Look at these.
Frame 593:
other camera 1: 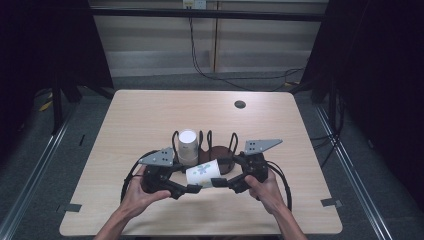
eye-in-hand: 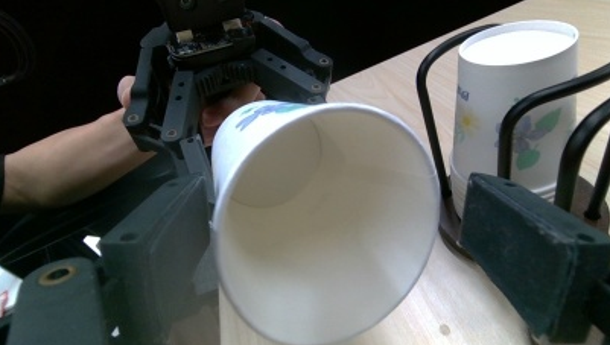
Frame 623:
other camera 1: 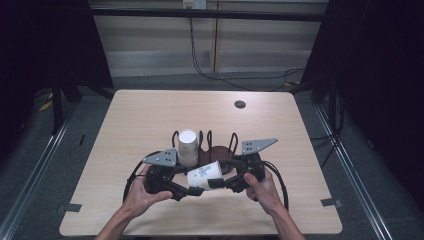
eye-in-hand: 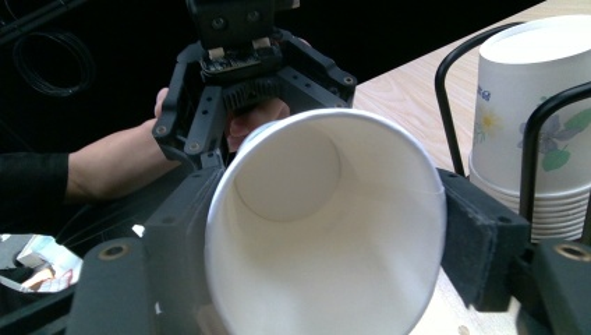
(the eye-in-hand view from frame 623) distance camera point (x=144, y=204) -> Point (x=144, y=204) sits 16.3 inches from the camera.
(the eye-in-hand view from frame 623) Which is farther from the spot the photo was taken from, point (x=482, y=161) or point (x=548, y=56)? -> Measured from the camera, the farther of point (x=482, y=161) and point (x=548, y=56) is point (x=482, y=161).
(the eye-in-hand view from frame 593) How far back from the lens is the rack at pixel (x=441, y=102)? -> Seen from the camera, the rack at pixel (x=441, y=102) lies at a depth of 15.4 inches.
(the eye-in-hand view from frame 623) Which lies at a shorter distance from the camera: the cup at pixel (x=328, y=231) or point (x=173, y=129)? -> Of the cup at pixel (x=328, y=231) and point (x=173, y=129), the one in front from the camera's view is the cup at pixel (x=328, y=231).
